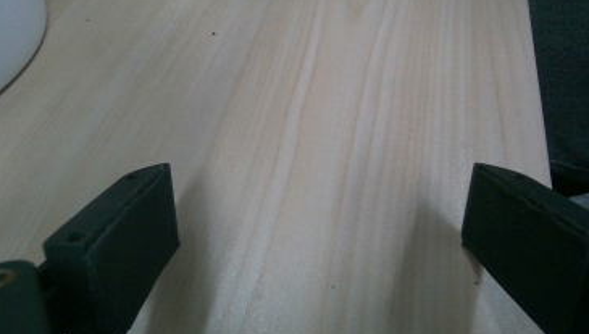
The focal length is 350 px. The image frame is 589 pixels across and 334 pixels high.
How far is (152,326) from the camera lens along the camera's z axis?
0.297 ft

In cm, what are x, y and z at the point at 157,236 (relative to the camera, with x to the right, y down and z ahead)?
(-3.2, 1.6, 8.0)

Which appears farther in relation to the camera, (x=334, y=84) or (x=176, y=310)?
(x=334, y=84)

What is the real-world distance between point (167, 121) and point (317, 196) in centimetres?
5.7

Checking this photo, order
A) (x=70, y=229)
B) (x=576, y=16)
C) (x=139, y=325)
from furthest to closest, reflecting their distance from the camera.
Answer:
(x=576, y=16) → (x=139, y=325) → (x=70, y=229)

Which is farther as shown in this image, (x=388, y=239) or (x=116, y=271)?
(x=388, y=239)

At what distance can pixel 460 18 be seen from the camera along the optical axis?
0.485 feet

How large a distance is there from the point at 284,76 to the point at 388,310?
8.5 centimetres

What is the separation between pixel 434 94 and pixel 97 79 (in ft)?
0.408

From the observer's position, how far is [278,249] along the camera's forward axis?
3.98 inches

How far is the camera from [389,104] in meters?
0.126

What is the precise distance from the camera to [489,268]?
8.8cm

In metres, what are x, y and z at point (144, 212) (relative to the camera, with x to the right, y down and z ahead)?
(-0.032, 0.010, 0.074)

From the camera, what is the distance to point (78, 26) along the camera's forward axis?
0.454 ft

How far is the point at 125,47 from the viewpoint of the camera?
0.134 metres

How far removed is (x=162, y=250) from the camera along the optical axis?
84mm

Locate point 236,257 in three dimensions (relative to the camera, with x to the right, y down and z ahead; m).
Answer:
(-0.017, 0.026, 0.099)

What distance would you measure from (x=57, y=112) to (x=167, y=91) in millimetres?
38

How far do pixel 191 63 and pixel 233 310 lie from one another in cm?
8.9

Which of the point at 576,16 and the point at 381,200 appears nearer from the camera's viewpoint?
the point at 381,200

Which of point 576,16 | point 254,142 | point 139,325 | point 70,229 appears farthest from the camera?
point 576,16

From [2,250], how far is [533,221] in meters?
0.132

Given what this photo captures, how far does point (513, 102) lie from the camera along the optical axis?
12.8 centimetres
